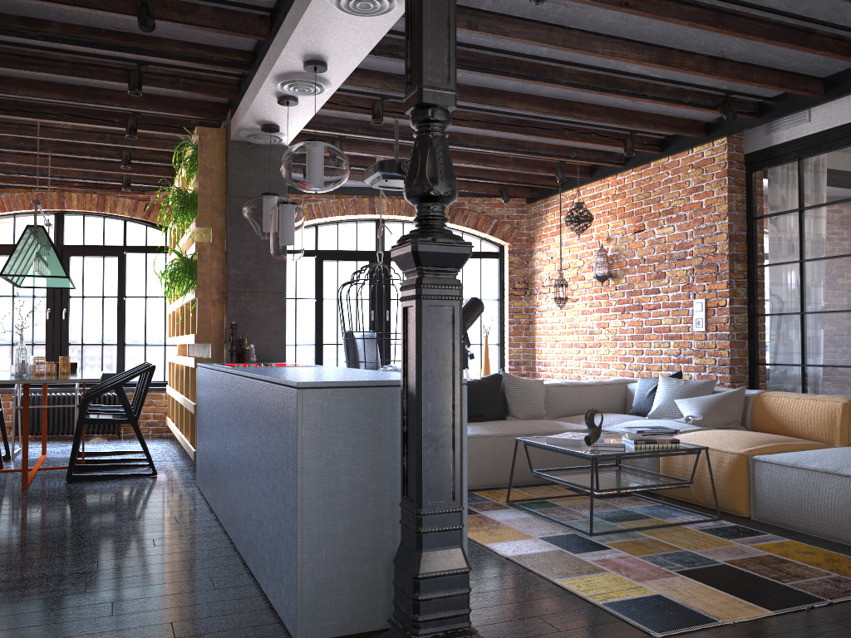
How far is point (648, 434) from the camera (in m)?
4.04
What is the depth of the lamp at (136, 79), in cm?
457.3
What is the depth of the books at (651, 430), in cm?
404.3
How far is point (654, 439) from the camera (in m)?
4.03
